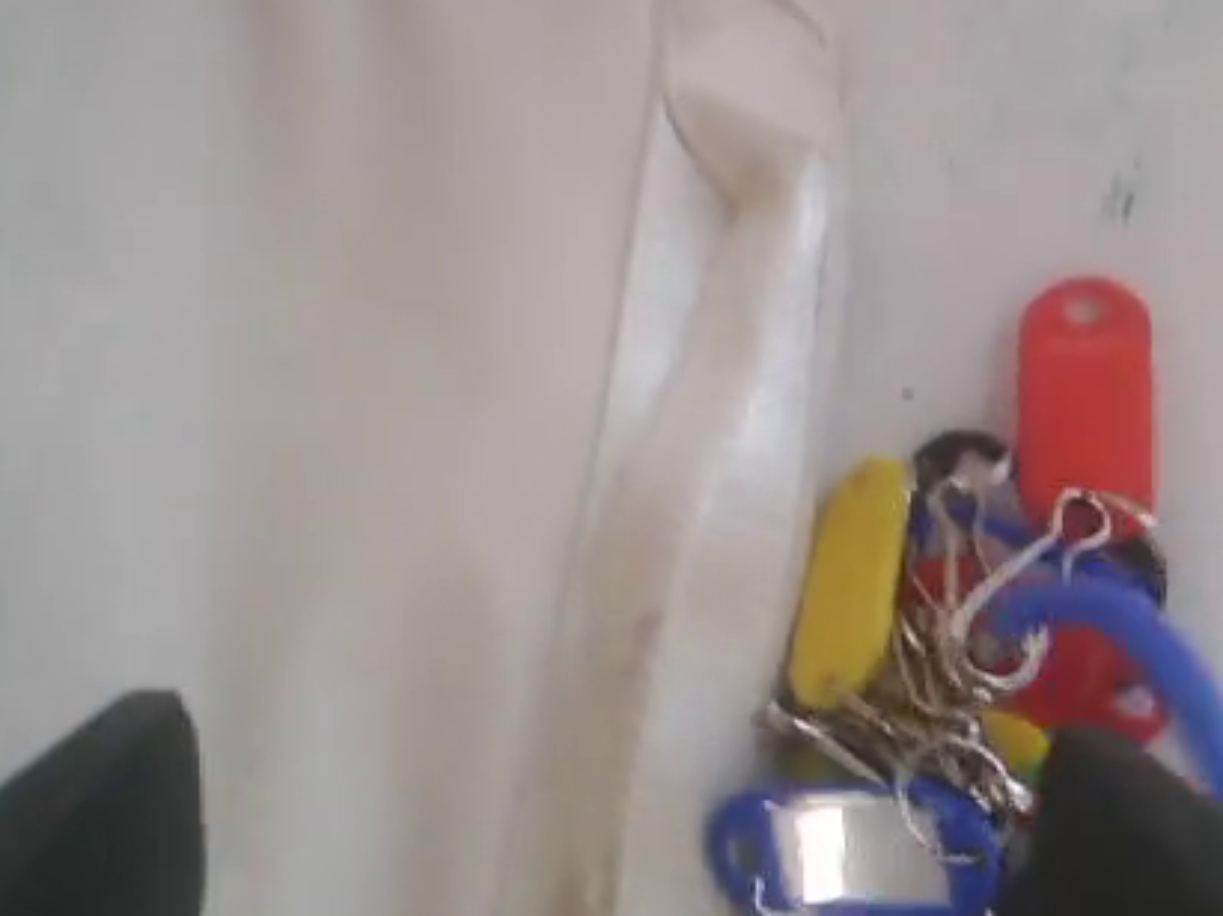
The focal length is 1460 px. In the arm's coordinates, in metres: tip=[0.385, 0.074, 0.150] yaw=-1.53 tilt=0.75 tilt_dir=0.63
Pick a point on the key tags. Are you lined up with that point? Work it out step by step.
Key tags: at (956, 670)
Going straight down, the gripper lands at: (936, 815)
Offset right in the image ≈ 0.002 m
Offset up in the image ≈ 0.021 m
Image right, in the arm's axes = (cos(yaw), sin(yaw)) = (cos(-1.53), sin(-1.53)) = (0.041, -0.999)
Image up, in the arm's axes = (-sin(yaw), cos(yaw)) = (0.999, 0.041)
Move = offset right * image right + offset up * image up = 0.002 * (0.041, -0.999) + 0.021 * (0.999, 0.041) = (0.021, -0.001) m
New position = tip + move = (0.385, 0.074) + (0.021, -0.001) = (0.406, 0.073) m
Length of the move = sqrt(0.021^2 + (-0.001)^2) = 0.021 m
Lined up (within 0.02 m)? 0.021 >= 0.02, so no
